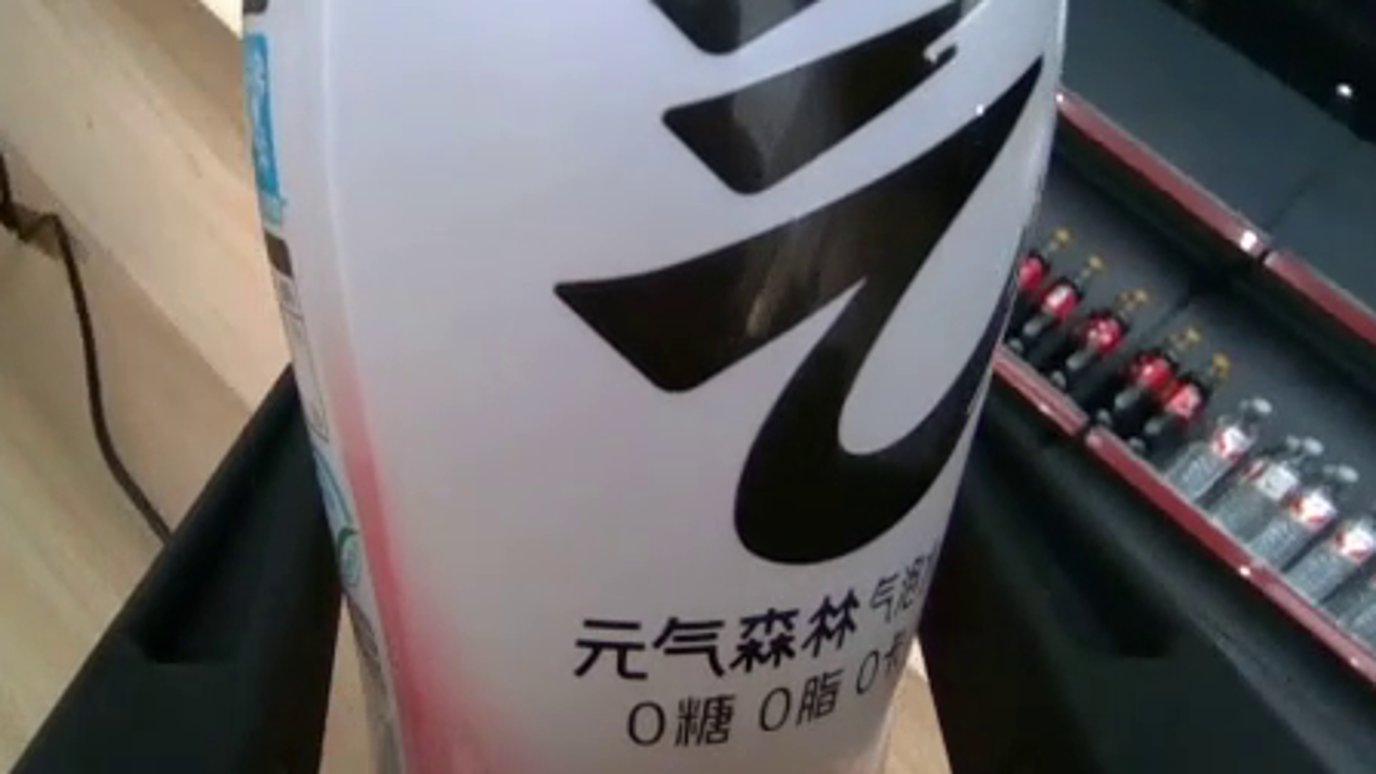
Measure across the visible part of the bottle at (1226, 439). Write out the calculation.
True size ≈ 20.9 cm
Endpoints: (1177, 489), (1266, 400)
Size in pixels = √((1266 - 1177)² + (489 - 400)²) = 126 px
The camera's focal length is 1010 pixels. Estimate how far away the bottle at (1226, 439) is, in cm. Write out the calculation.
Depth = focal length · true size / size in pixels = 1010 · 20.9 / 126 = 167.5 cm
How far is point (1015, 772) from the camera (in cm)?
8.5
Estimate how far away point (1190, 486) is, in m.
1.584
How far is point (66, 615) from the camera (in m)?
0.300
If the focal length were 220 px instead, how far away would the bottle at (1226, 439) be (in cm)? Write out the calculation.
Depth = focal length · true size / size in pixels = 220 · 20.9 / 126 = 36.5 cm
